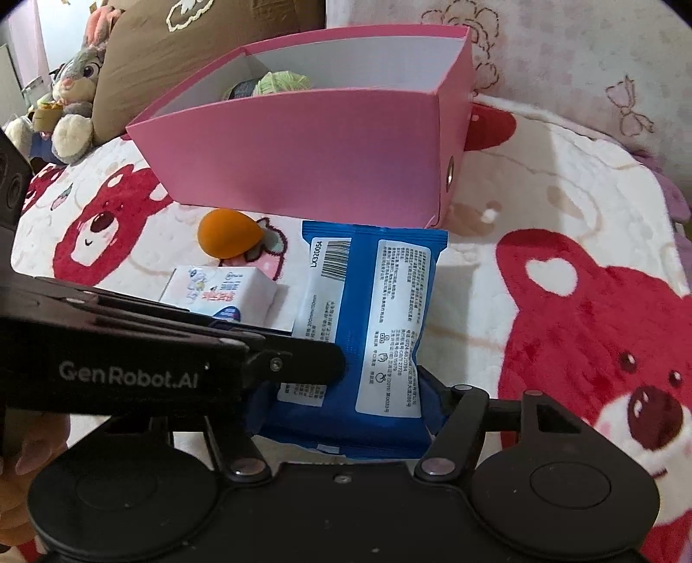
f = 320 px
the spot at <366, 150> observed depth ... 17.0 cm
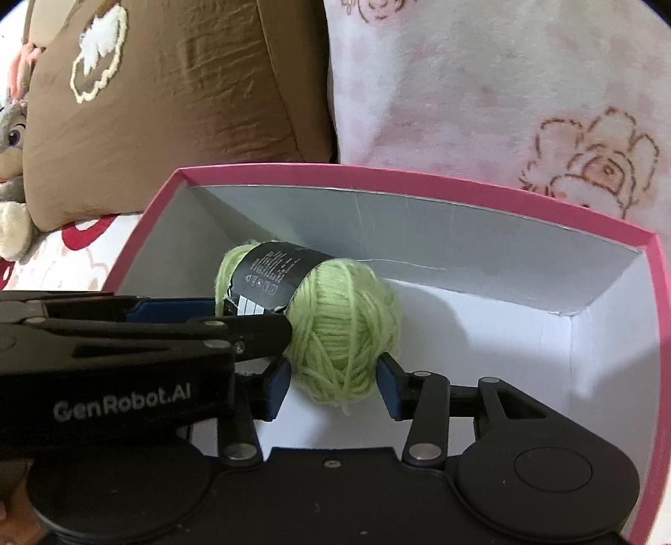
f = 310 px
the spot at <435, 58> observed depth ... 12.9 cm
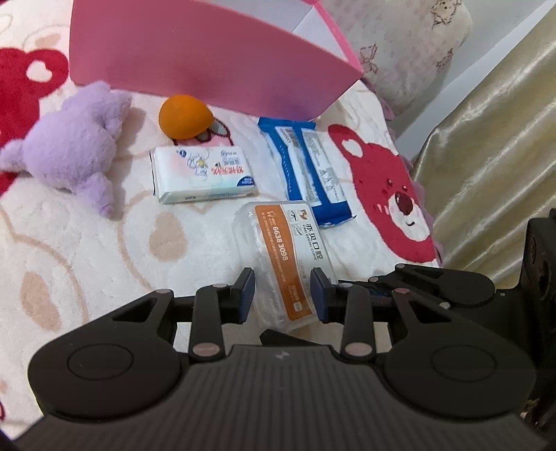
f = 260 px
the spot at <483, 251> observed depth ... 56.6 cm
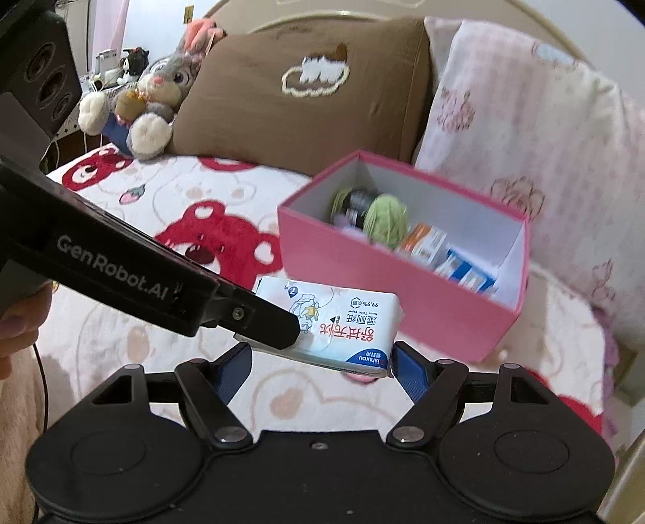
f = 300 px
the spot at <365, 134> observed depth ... 47.2 cm
